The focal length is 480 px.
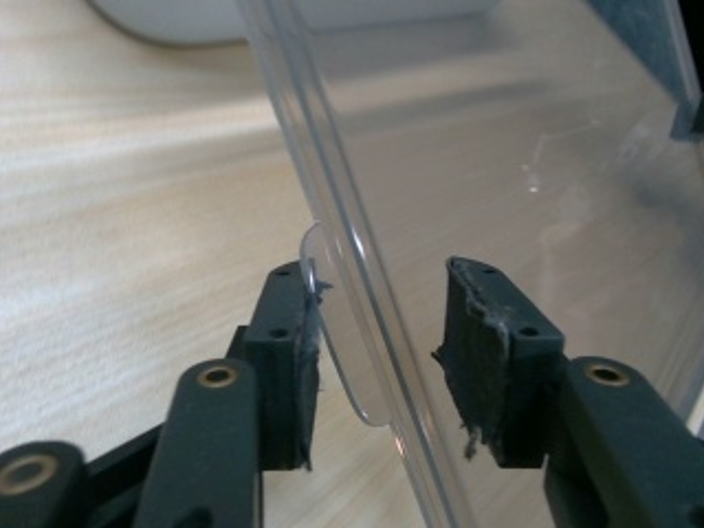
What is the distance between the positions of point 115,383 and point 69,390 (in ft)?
0.033

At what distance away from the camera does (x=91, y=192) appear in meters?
0.139

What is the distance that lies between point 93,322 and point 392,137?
0.150m

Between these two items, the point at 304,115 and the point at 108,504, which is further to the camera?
the point at 304,115

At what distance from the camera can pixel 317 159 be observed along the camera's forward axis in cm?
18.7

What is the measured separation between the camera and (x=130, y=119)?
15.8 centimetres

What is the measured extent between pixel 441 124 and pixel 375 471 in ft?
0.576

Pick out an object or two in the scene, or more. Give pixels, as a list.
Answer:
- clear lid [537, 166]

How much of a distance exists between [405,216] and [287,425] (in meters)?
0.139

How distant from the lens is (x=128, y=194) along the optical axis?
14.4cm

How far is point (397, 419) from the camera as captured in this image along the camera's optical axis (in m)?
0.146

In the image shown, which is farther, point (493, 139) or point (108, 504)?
point (493, 139)

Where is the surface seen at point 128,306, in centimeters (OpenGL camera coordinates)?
(-6.1, -1.2, -12.8)

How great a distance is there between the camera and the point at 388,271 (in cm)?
18.0

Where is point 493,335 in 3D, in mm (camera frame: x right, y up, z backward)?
(23, -12, -78)

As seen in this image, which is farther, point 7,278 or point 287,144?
point 287,144

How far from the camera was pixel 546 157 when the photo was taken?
289 mm

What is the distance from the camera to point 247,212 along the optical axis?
6.45 inches
